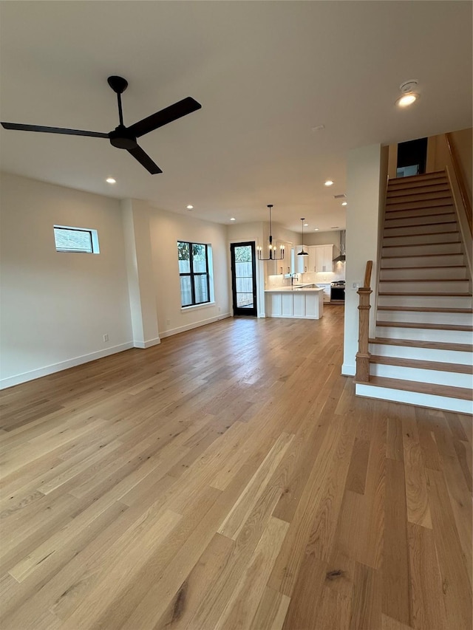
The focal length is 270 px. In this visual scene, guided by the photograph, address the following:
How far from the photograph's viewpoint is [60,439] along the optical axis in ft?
8.16

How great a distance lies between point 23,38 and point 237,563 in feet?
10.4

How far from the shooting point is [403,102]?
234cm

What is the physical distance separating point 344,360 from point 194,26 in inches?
141

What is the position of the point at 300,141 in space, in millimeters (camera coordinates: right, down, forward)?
(693, -1884, 2961)

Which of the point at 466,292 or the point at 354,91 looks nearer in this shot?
the point at 354,91

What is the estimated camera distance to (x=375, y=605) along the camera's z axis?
1169 mm

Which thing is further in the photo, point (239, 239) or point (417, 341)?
point (239, 239)

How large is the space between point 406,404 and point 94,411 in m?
3.31

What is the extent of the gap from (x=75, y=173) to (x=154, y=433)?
3.57m

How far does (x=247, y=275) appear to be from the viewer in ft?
27.7

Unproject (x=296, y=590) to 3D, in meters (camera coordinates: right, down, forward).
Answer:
(0.27, 1.25, 1.24)

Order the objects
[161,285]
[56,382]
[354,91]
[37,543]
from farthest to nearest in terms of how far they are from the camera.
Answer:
1. [161,285]
2. [56,382]
3. [354,91]
4. [37,543]

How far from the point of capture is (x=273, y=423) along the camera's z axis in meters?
2.60

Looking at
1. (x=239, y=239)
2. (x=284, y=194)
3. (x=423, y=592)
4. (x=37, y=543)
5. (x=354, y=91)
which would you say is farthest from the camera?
(x=239, y=239)

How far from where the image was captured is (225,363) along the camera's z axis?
4.35 m

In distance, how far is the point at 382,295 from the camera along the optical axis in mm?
3848

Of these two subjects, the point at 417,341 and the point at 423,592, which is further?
the point at 417,341

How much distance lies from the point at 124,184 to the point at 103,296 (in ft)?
6.48

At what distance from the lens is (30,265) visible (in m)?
3.92

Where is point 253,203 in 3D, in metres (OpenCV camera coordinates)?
(0.36, -2.34, 5.72)

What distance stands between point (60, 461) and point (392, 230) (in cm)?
555

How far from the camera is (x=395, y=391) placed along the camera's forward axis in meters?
2.87
